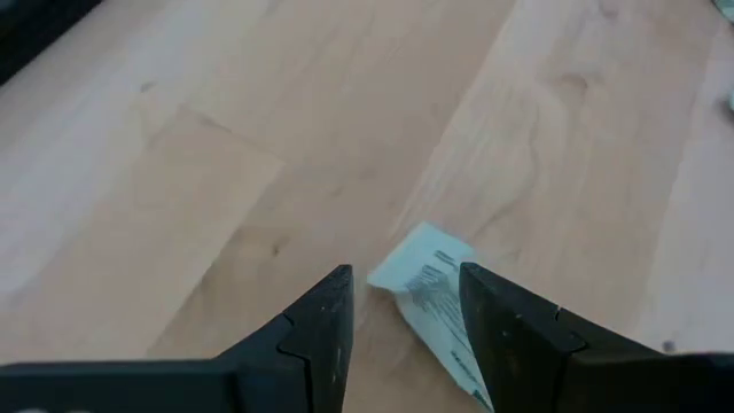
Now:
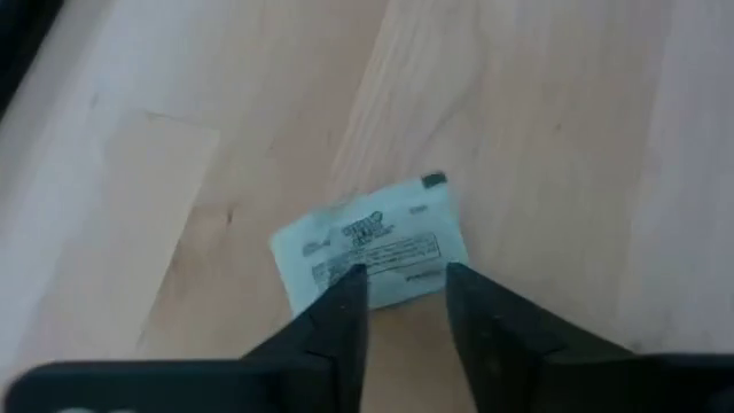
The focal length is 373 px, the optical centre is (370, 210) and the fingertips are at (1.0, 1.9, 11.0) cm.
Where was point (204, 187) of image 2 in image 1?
[253, 213]
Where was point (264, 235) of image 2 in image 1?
[308, 277]
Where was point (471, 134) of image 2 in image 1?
[516, 236]
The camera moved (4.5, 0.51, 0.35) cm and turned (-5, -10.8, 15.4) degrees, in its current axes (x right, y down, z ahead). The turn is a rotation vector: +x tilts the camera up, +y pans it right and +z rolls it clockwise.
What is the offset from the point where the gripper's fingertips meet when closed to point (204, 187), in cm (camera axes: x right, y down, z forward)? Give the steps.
Match in image 1: (253, 213)
Lens distortion: small
Without the rotation = (253, 213) rotated by (5, 10.8, -15.4) degrees = (326, 202)
Disparity in x = 326 - 204 = 122 px
Pixels from centre = 326 - 370 = -44 px
Depth = (focal length * move right - pixels from centre * move ahead) / disparity = (373 * 4.5 - (-44) * 0.35) / 122 = (1678.5 - (-15.4)) / 122 = 1693.9 / 122 = 13.9 cm
Right of the camera = (x - centre x) * depth / focal length = (204 - 370) * 13.9 / 373 = -6.2 cm
Down from the camera = (y - centre y) * depth / focal length = (187 - 210) * 13.9 / 373 = -0.9 cm
Offset = (right, down, depth) - fingertips = (-6.2, -0.9, 13.9) - (1.0, 1.9, 11.0) = (-7.2, -2.8, 2.9) cm
Is that point where the fingertips would close? no
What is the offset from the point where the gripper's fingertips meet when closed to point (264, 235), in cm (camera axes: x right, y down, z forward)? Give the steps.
Match in image 1: (308, 277)
Lens distortion: small
Without the rotation = (308, 277) rotated by (5, 10.8, -15.4) degrees = (394, 248)
Disparity in x = 394 - 264 = 130 px
Pixels from centre = 394 - 370 = 24 px
Depth = (focal length * move right - pixels from centre * move ahead) / disparity = (373 * 4.5 - 24 * 0.35) / 130 = (1678.5 - 8.4) / 130 = 1670.1 / 130 = 12.8 cm
Right of the camera = (x - centre x) * depth / focal length = (264 - 370) * 12.8 / 373 = -3.6 cm
Down from the camera = (y - centre y) * depth / focal length = (235 - 210) * 12.8 / 373 = 0.9 cm
Offset = (right, down, depth) - fingertips = (-3.6, 0.9, 12.8) - (1.0, 1.9, 11.0) = (-4.6, -1.0, 1.8) cm
Is that point where the fingertips would close? no
